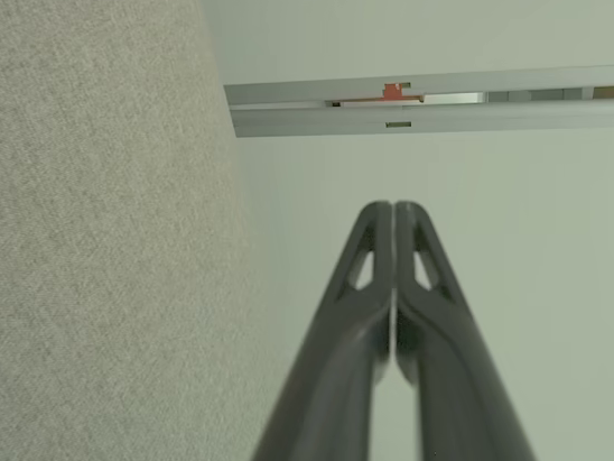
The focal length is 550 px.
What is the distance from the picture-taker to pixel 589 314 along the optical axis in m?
0.89

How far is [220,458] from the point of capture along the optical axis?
38.4 cm

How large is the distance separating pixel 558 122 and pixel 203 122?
0.54 m

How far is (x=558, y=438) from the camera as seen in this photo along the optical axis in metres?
1.09

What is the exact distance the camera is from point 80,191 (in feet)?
0.80

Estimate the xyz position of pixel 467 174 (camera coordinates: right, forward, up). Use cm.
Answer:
(23.7, 77.1, 8.2)

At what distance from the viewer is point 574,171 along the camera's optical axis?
742 mm

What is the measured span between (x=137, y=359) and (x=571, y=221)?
2.309ft

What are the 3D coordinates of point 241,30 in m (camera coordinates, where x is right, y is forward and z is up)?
(-0.082, 0.707, 0.260)

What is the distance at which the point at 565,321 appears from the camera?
90.6 cm

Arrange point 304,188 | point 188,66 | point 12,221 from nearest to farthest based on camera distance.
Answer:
point 12,221
point 188,66
point 304,188

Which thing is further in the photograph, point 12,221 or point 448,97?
point 448,97

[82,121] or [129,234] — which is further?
[129,234]

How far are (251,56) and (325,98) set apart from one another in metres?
0.11

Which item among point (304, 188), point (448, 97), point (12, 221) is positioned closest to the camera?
point (12, 221)

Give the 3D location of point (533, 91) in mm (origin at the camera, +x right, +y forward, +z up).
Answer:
(305, 689, 187)

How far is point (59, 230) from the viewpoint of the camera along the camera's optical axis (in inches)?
9.10

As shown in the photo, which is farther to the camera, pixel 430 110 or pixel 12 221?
pixel 430 110

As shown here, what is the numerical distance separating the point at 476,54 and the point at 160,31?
0.48 meters

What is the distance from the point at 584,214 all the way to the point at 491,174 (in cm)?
16.1

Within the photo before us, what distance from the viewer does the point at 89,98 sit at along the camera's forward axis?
248mm

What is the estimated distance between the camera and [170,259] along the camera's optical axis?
0.32m

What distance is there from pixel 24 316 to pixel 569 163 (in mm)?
719
